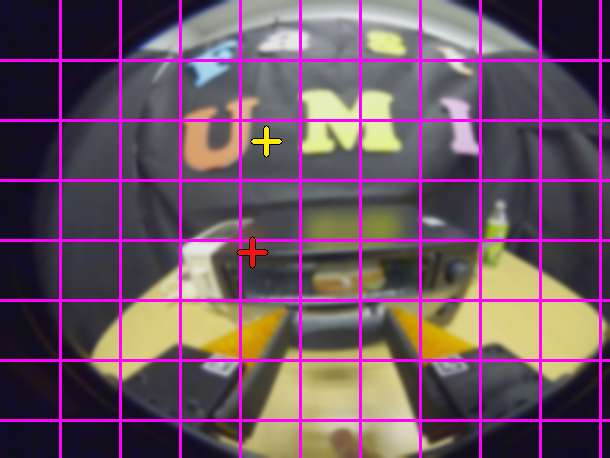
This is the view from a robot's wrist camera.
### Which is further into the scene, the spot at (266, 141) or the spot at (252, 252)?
As for the spot at (266, 141) and the spot at (252, 252), the farther away is the spot at (266, 141).

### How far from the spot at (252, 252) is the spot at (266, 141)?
The real-world distance between the spot at (266, 141) and the spot at (252, 252) is approximately 53.8 cm.

